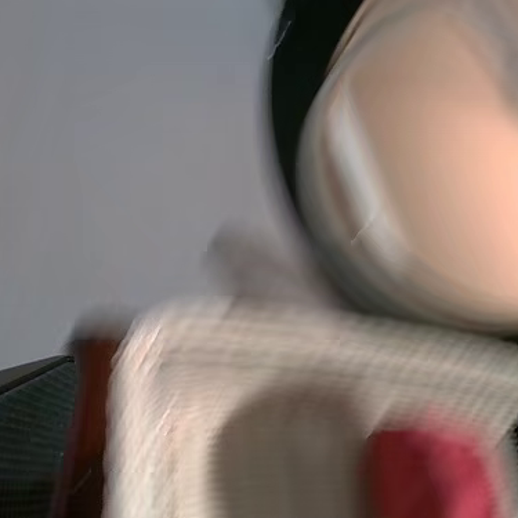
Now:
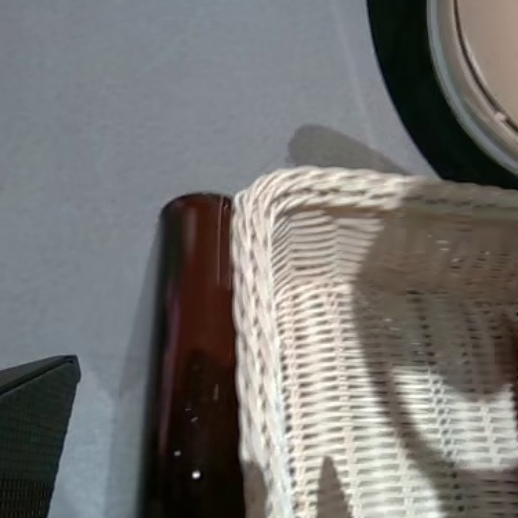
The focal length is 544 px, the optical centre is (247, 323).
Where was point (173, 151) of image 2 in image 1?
[93, 256]
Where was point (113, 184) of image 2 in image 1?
[35, 287]
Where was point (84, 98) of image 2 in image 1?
[11, 205]
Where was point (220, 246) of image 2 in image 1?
[110, 385]
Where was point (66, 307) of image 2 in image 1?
out of view
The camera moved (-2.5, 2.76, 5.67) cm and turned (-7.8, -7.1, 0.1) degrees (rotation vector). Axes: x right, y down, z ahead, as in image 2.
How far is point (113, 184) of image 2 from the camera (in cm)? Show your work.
In image 1: (35, 287)
Lens distortion: small
Corrected for the turn = (35, 287) rotated by (7.8, 7.1, -0.1) degrees = (106, 215)
Shift in y = 215 - 184 = 31 px
Pixels from centre = 215 - 323 = -108 px
Depth = (focal length · move down - pixels from centre · move ahead) / shift = (544 · 2.76 - (-108) · 5.67) / 31 = (1501.44 - (-612.36)) / 31 = 2113.8 / 31 = 68.2 cm
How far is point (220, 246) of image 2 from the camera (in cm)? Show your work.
In image 1: (110, 385)
Lens distortion: small
Corrected for the turn = (110, 385) rotated by (7.8, 7.1, -0.1) degrees = (181, 310)
Shift in y = 310 - 246 = 64 px
Pixels from centre = 310 - 323 = -13 px
Depth = (focal length · move down - pixels from centre · move ahead) / shift = (544 · 2.76 - (-13) · 5.67) / 64 = (1501.44 - (-73.71)) / 64 = 1575.15 / 64 = 24.6 cm
